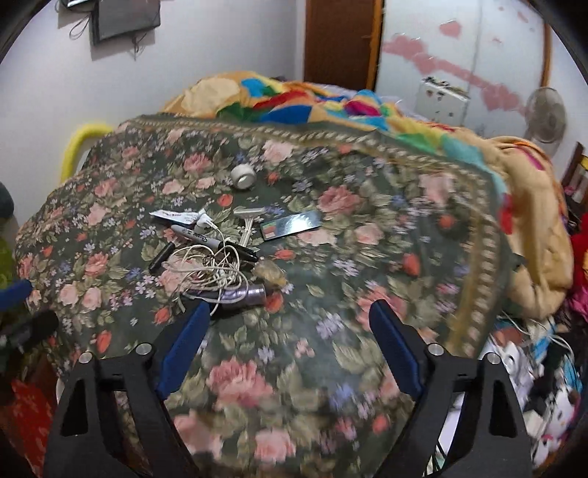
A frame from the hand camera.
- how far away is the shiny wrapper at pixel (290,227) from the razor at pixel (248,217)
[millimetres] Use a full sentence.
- Taking depth into account, the razor at pixel (248,217) and the shiny wrapper at pixel (290,227) are 58 mm apart.
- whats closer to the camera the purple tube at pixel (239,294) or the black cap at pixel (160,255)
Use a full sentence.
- In the comparison between the purple tube at pixel (239,294) and the black cap at pixel (160,255), the closer to the camera is the purple tube.
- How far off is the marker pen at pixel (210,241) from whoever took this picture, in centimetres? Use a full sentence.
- From where the picture was taken, the marker pen at pixel (210,241) is about 26 cm away.
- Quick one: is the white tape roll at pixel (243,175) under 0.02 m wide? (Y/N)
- N
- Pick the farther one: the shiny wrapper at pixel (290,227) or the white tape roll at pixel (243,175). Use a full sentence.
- Between the shiny wrapper at pixel (290,227) and the white tape roll at pixel (243,175), the one lying at greater depth is the white tape roll.
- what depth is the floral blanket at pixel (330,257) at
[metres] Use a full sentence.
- The floral blanket at pixel (330,257) is at a depth of 0.26 m.
